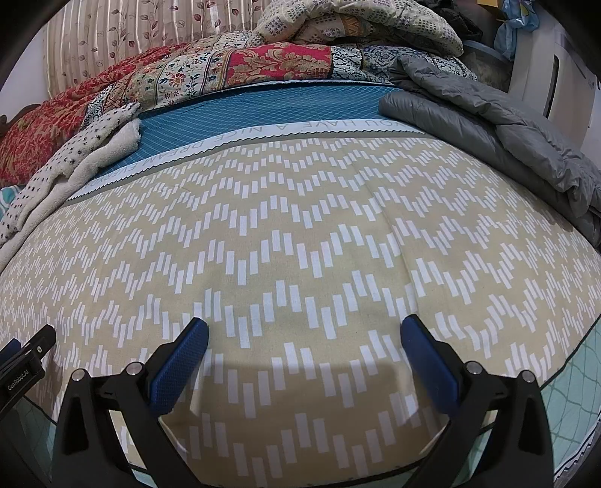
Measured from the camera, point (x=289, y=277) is twelve centimetres away.
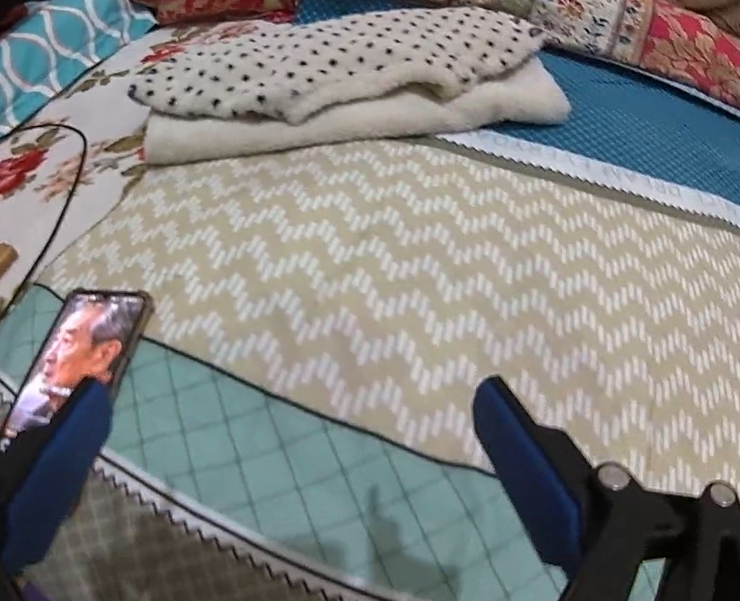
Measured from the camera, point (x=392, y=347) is twenty-eight centimetres away.
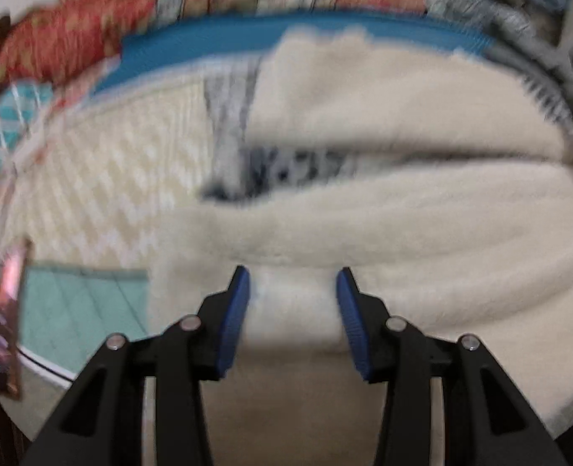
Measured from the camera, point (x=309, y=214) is thirteen centimetres away.
